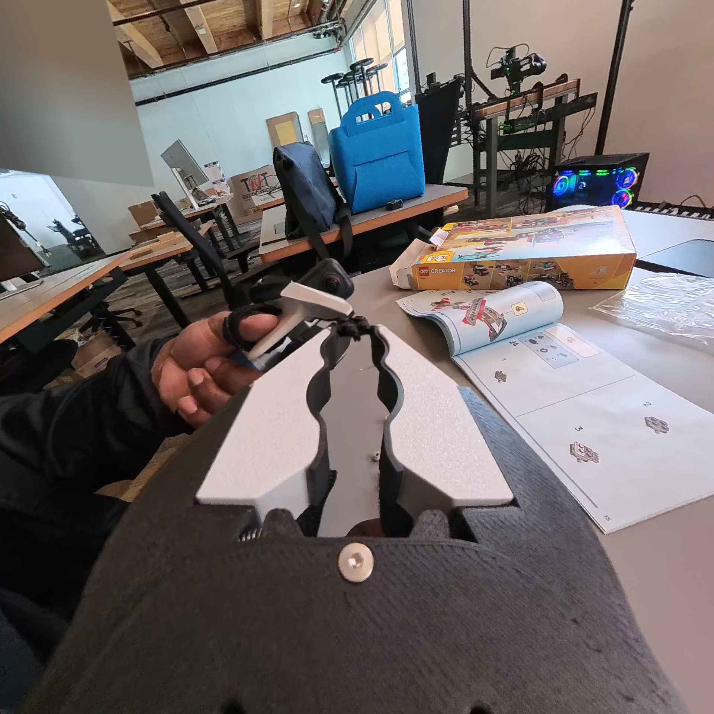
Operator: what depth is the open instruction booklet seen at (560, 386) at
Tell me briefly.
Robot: Roughly 0.27 meters from the viewpoint.
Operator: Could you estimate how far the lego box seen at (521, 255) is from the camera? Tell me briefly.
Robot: Approximately 0.40 meters.
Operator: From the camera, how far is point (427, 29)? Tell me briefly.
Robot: Roughly 3.51 meters.
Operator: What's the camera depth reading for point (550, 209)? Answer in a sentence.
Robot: The depth is 2.33 meters.
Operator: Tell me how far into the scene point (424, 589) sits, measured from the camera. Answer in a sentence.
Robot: The depth is 0.05 meters.
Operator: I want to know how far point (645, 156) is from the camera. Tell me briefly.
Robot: 1.80 meters, roughly.
